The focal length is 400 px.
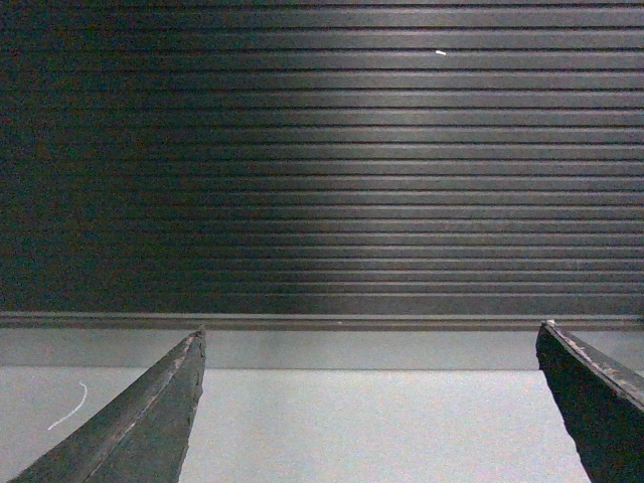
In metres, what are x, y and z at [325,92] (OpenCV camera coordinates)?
(-0.005, -0.197, 0.506)

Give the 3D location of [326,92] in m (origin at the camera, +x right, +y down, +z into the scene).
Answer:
(-0.003, -0.197, 0.505)

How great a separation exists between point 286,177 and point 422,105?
0.198 meters

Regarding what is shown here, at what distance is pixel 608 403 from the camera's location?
0.245 feet

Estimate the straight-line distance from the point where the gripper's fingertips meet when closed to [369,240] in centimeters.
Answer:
49.7

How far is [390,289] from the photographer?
0.632m

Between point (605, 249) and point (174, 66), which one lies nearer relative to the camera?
point (174, 66)

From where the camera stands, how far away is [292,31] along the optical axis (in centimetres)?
47.3

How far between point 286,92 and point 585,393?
0.492 metres

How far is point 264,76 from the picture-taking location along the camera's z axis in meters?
0.496

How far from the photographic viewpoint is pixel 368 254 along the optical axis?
60.3 centimetres

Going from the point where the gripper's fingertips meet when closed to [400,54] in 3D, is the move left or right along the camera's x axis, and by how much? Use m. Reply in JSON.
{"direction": "right", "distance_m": 0.076}

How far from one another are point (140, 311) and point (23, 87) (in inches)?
13.84

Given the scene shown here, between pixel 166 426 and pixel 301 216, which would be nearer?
pixel 166 426

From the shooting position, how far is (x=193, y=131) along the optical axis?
1.718ft

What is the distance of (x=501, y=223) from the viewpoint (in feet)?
1.920

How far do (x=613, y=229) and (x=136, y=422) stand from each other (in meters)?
0.682

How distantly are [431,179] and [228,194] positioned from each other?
10.95 inches

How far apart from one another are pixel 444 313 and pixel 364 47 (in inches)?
16.30

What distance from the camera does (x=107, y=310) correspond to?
664mm

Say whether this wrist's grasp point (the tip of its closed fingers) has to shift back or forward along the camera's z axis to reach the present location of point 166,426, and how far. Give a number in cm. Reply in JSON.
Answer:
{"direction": "back", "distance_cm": 2.2}

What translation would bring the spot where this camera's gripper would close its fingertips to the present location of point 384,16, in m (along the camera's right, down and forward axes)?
(0.055, -0.290, 0.362)

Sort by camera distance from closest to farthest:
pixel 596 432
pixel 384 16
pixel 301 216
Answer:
1. pixel 596 432
2. pixel 384 16
3. pixel 301 216

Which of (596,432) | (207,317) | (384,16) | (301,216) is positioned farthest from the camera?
(207,317)

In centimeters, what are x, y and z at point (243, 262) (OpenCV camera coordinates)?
(-13.0, 1.9, 61.1)

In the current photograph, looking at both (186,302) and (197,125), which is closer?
(197,125)

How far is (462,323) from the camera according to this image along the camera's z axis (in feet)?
2.205
